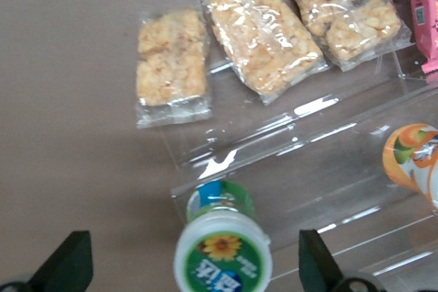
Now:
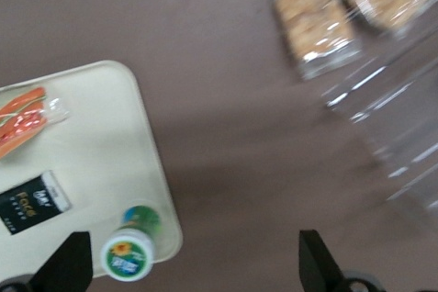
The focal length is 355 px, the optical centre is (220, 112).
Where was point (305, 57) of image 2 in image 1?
[141, 100]
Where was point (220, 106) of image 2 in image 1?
[55, 133]
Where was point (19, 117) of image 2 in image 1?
out of view
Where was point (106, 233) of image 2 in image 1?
out of view
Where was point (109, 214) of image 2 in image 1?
out of view
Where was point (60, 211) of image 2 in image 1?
out of view
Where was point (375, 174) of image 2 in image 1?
hidden
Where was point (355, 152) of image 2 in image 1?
hidden
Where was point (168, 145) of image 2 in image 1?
out of view
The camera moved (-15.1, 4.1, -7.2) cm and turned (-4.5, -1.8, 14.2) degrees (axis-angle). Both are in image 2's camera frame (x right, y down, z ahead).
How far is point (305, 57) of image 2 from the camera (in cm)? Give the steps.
Same point in image 1: (141, 100)
Lens distortion: small
Without the rotation = (141, 100) rotated by (4.5, 1.8, -14.2) degrees = (148, 91)
Disparity in x = 148 − 305 = -157 px
Pixels from centre = 148 − 220 = -72 px
Depth = (focal length × move right − pixels from centre × move ahead) / disparity = (355 × (-15.1) − (-72) × (-7.2)) / (-157) = (-5360.5 − 518.4) / (-157) = -5878.9 / (-157) = 37.4 cm
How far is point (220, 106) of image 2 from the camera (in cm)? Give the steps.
Same point in image 1: (55, 133)
Lens distortion: small
Without the rotation = (55, 133) rotated by (4.5, 1.8, -14.2) degrees = (76, 143)
Disparity in x = 76 − 220 = -144 px
Pixels from centre = 76 − 220 = -144 px
Depth = (focal length × move right − pixels from centre × move ahead) / disparity = (355 × (-15.1) − (-144) × (-7.2)) / (-144) = (-5360.5 − 1036.8) / (-144) = -6397.3 / (-144) = 44.4 cm
